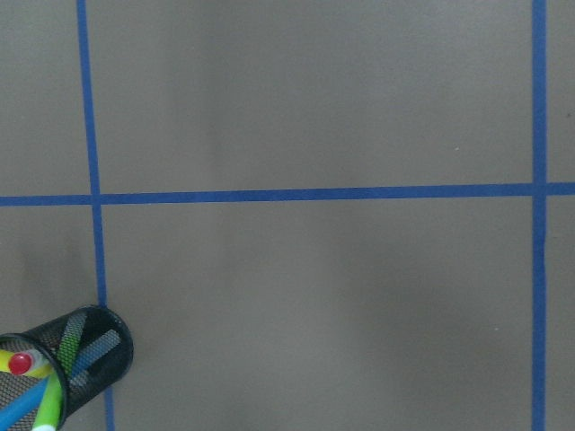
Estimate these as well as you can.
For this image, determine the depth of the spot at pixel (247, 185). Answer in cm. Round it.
37
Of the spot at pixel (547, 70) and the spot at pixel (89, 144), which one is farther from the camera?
spot at pixel (89, 144)
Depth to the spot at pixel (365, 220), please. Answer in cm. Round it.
36
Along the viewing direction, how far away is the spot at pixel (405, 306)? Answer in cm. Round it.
35
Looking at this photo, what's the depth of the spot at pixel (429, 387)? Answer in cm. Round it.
35
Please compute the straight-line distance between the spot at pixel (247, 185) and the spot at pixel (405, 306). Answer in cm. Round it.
17
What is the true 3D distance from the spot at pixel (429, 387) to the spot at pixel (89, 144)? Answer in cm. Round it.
39
